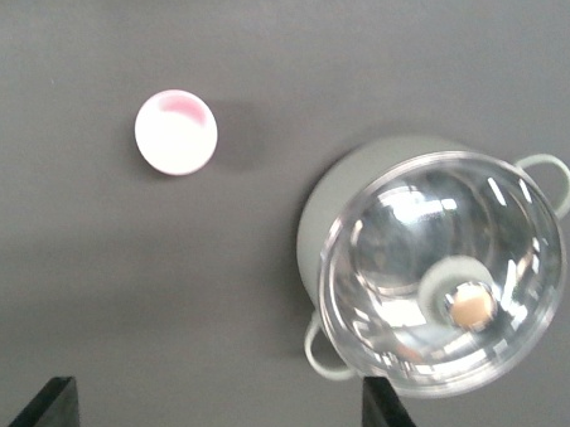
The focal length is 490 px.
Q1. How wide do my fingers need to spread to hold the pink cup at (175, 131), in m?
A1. about 0.088m

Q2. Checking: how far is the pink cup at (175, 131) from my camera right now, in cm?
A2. about 52.0cm

